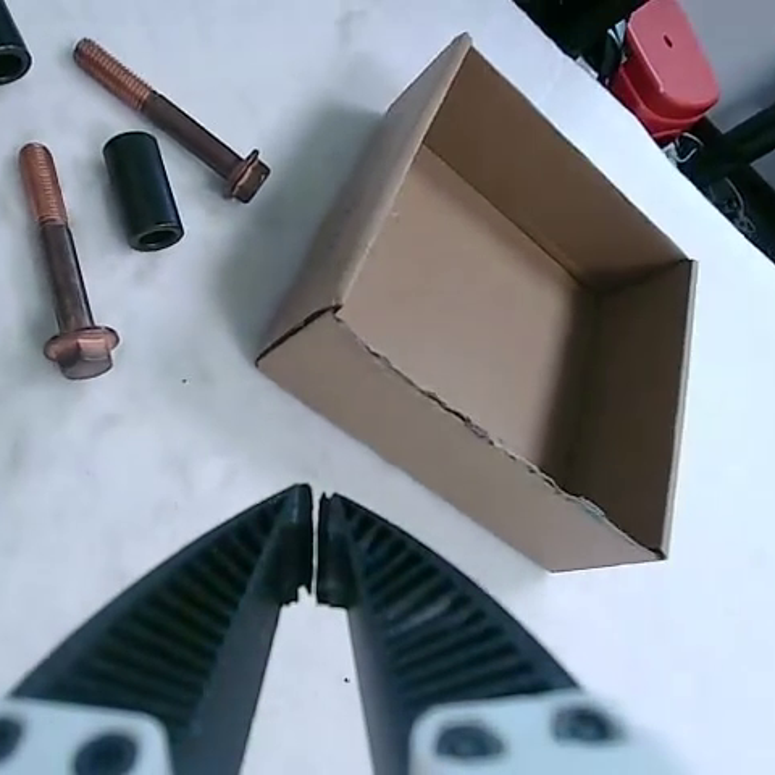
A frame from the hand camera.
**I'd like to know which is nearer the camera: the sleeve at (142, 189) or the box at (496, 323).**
the sleeve

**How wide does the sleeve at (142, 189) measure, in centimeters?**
1.6cm

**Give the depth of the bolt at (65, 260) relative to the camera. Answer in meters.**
0.207m

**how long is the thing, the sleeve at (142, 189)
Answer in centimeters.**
3.6cm

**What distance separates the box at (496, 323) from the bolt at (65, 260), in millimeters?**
179mm

